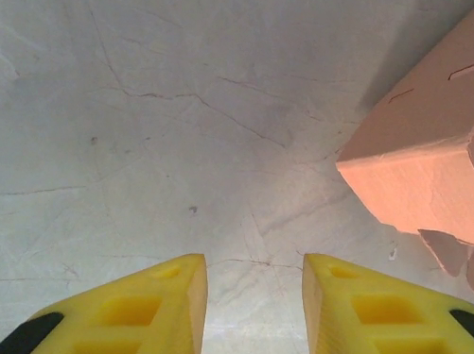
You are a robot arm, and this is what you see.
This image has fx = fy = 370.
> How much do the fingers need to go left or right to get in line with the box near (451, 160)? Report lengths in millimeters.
69 millimetres right.
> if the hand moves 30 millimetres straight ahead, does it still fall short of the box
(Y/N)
Y.
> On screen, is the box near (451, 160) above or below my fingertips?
Above.
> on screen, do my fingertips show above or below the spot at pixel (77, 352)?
Above.
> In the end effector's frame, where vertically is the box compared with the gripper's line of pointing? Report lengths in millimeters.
7 millimetres up.
